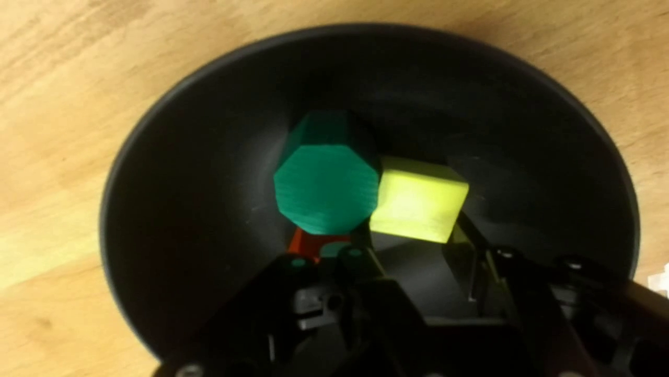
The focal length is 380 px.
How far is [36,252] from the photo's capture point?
8.38 inches

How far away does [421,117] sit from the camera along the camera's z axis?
0.505 feet

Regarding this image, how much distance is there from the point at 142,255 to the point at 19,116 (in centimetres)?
9.3

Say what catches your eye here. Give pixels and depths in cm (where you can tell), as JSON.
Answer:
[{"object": "yellow block", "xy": [418, 207], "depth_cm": 15.4}, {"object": "bowl", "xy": [369, 30]}, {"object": "table", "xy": [53, 173], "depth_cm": 18.6}, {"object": "green block", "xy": [326, 188], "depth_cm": 13.8}]

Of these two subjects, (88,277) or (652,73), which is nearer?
(652,73)

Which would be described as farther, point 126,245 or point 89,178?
point 89,178

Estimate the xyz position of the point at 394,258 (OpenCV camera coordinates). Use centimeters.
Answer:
(3.1, 3.6, 20.3)

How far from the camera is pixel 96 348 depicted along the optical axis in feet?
0.834

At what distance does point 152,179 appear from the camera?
13.6 cm

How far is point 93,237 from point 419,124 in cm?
17.9

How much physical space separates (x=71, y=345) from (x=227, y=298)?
146mm

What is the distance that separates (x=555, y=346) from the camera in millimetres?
77

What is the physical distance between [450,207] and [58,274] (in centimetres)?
22.0

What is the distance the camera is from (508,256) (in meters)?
0.124

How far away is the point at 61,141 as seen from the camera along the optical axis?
6.98 inches

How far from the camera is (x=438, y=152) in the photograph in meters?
0.167

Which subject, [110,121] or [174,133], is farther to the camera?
[110,121]

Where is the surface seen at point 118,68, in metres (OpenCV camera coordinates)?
(-0.090, -0.051, 0.159)
